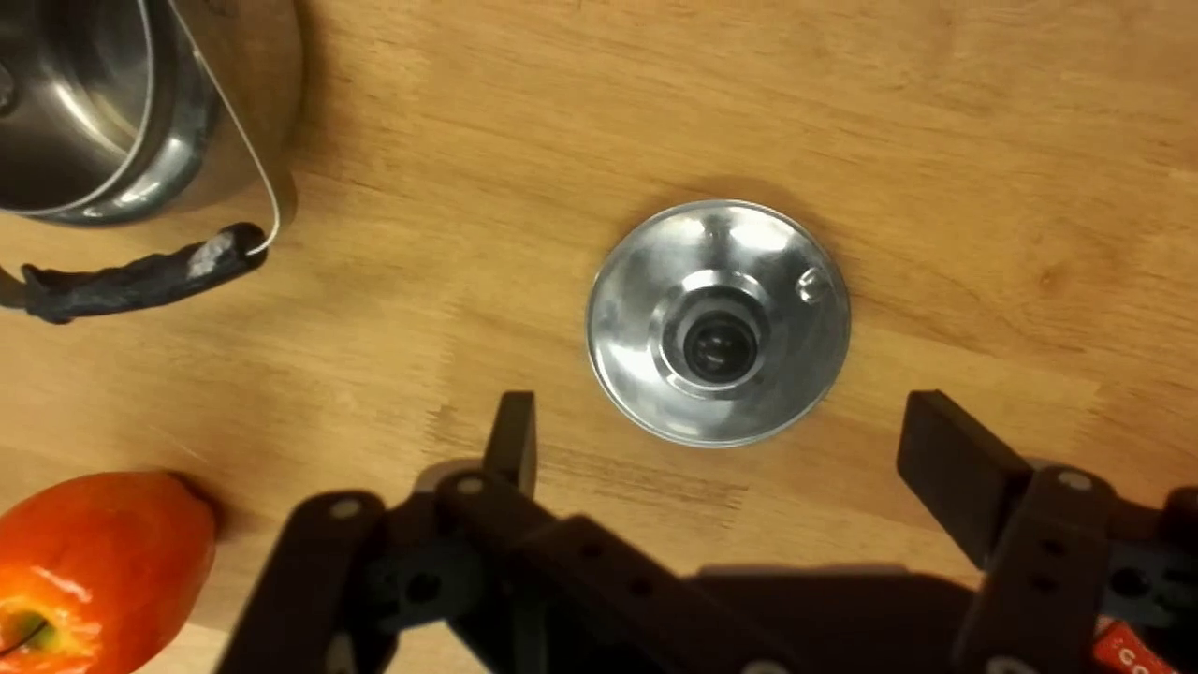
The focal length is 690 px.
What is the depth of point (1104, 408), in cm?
25.4
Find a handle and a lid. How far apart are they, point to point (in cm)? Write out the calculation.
Handle: at (141, 280), depth ≈ 21.1 cm
Lid: at (716, 322), depth ≈ 24.6 cm
Offset in the image plane ≈ 18.2 cm
Depth offset = 24.6 - 21.1 = 3.5 cm
Straight-line distance = √(offset in the image plane² + depth offset²) = √(18.2² + 3.5²) = 18.5 cm
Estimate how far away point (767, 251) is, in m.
0.24
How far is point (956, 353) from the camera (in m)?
0.26
